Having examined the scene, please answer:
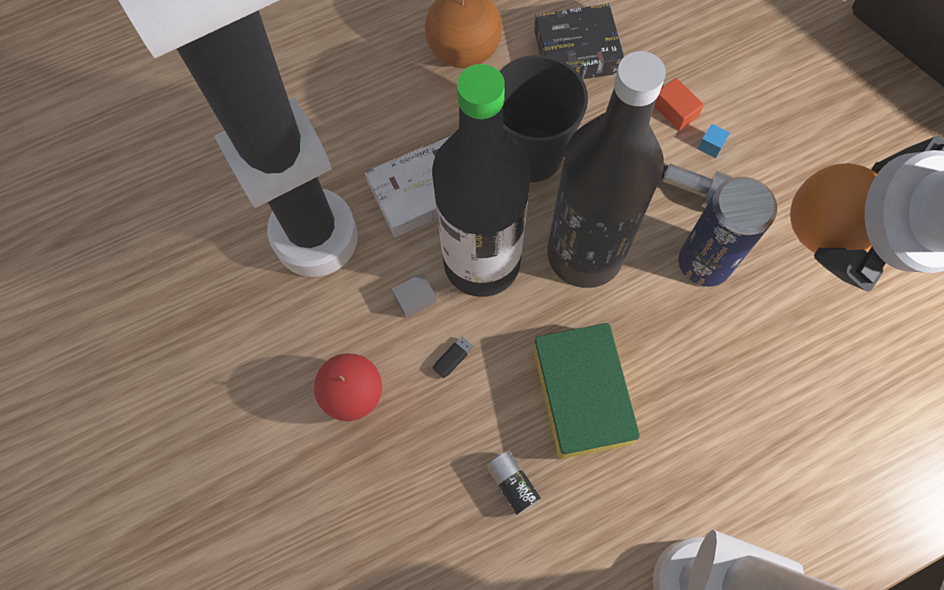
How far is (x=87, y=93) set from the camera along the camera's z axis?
86.6cm

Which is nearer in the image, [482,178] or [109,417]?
[482,178]

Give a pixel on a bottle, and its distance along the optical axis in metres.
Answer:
[481,189], 0.589 metres

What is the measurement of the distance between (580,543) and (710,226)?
296 mm

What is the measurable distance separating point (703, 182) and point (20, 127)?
0.71 metres

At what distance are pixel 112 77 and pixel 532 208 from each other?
18.76 inches

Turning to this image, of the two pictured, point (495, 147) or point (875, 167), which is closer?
point (495, 147)

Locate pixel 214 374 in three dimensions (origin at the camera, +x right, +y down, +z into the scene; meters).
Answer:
(-0.242, 0.075, 0.761)

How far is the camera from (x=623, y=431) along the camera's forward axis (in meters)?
0.70

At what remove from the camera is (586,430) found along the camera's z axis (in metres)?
0.70

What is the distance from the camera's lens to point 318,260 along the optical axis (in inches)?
29.97

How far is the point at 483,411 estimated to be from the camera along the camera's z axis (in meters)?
0.75

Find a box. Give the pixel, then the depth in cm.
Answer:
[581,39], 84.8 cm

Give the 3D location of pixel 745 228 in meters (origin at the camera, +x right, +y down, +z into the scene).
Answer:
(0.223, -0.054, 0.658)

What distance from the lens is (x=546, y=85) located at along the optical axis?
30.62 inches

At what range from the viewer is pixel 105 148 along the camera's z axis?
843 mm

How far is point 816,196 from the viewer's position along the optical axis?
23.91 inches

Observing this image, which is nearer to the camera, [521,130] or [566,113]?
[566,113]

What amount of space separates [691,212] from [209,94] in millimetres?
504
